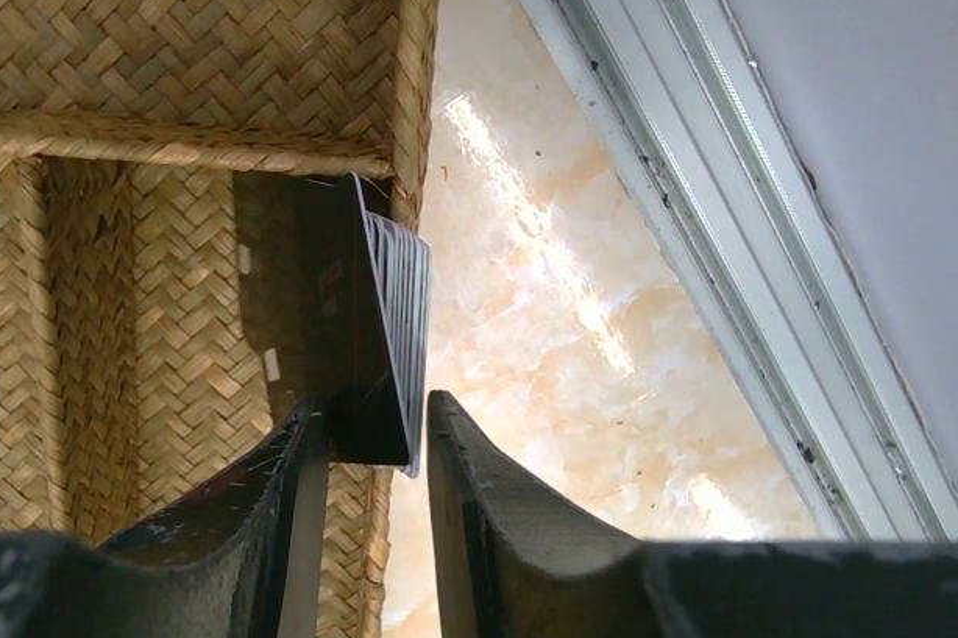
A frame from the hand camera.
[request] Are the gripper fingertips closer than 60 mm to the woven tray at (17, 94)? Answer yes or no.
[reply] No.
